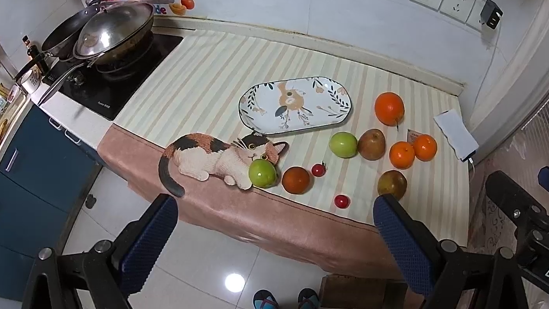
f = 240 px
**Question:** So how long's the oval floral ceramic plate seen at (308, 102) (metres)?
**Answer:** About 0.277m

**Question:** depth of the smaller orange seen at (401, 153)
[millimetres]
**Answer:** About 473mm

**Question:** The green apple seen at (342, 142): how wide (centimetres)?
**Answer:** About 6.1cm

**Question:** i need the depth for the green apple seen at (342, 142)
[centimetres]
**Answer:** About 48.9cm

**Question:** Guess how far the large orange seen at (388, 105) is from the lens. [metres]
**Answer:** About 0.529m

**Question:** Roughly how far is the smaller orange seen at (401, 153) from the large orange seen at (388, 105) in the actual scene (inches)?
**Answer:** About 4.8in

